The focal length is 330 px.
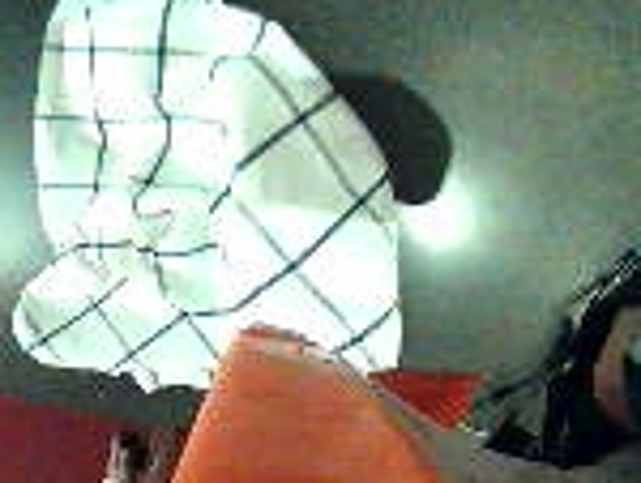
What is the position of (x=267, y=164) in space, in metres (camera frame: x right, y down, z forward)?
(-0.030, -0.046, 0.196)

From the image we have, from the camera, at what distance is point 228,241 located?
0.188 metres

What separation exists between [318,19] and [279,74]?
0.079 m

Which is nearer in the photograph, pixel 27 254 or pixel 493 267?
pixel 27 254

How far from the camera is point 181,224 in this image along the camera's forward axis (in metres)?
0.230

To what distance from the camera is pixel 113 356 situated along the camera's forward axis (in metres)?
0.227

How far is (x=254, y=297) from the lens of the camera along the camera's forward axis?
0.192 meters

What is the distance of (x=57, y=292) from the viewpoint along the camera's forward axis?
0.739ft

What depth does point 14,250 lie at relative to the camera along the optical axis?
23.1cm

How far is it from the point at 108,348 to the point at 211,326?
3.65 inches

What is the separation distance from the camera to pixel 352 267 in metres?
0.209

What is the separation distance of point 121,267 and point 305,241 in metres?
0.149

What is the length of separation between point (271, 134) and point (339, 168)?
4.6 centimetres

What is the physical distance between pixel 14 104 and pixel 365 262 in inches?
12.03

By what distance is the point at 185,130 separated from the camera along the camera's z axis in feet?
0.704

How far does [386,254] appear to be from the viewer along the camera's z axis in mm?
215

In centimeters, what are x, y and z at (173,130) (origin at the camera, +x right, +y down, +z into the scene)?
(-9.7, -8.2, 21.4)

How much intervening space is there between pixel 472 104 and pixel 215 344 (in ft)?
0.964

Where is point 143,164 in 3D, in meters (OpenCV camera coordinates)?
(-0.124, -0.061, 0.218)

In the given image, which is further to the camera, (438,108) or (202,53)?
(438,108)

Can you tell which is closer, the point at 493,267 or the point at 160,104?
the point at 160,104
